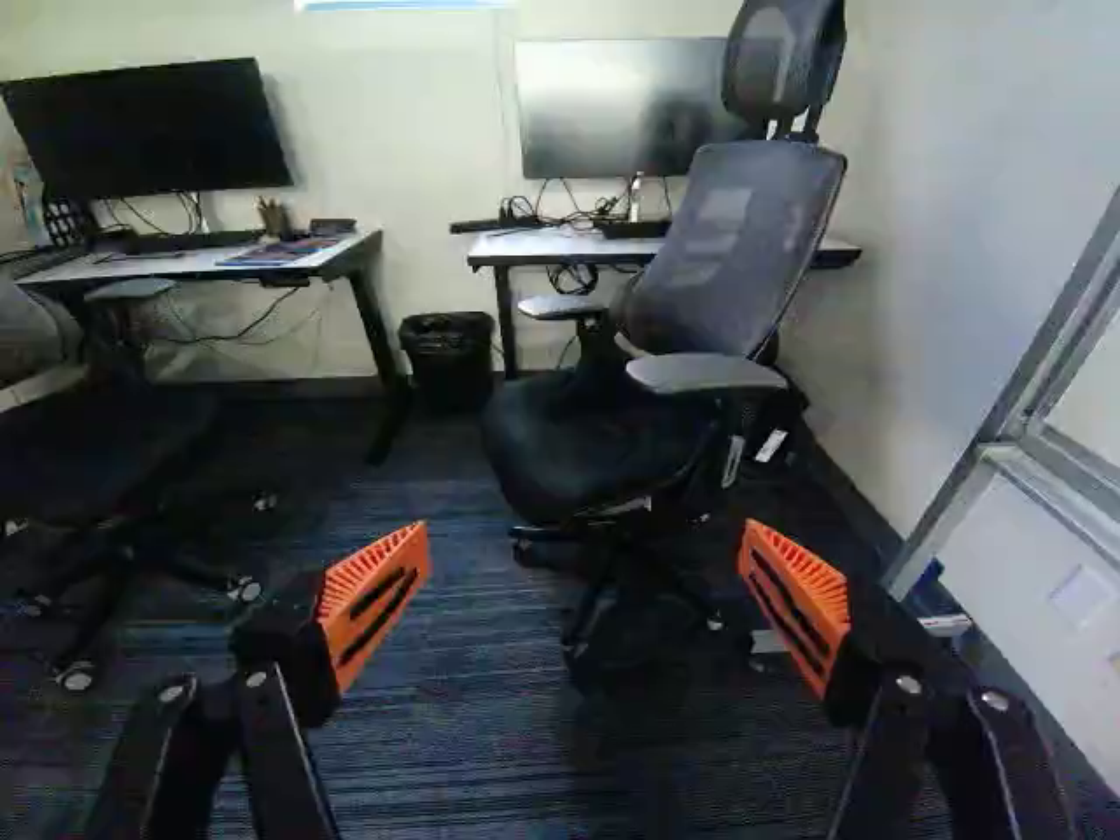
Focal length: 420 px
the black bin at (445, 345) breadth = 1.1 ft
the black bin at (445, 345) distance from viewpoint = 5.7 ft
